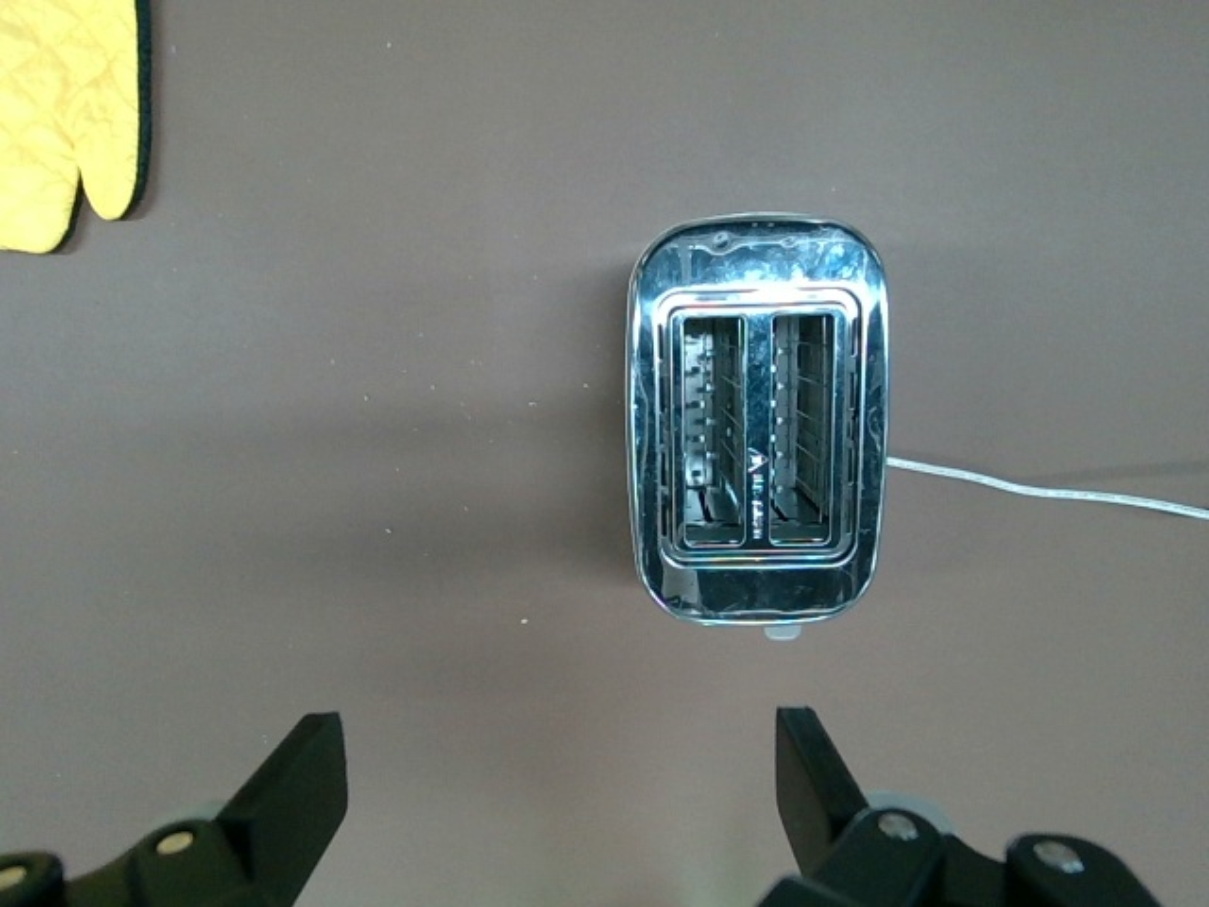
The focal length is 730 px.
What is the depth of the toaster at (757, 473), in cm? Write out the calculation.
Physical span ≈ 24.3 cm
Endpoints: (757, 214), (757, 622)
Apparent span = 622 - 214 = 408 px
Distance from the camera = focal length · physical span / apparent span = 730 · 24.3 / 408 = 43.5 cm
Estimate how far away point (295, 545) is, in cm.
64.7
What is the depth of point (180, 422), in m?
0.634
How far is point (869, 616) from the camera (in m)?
0.632
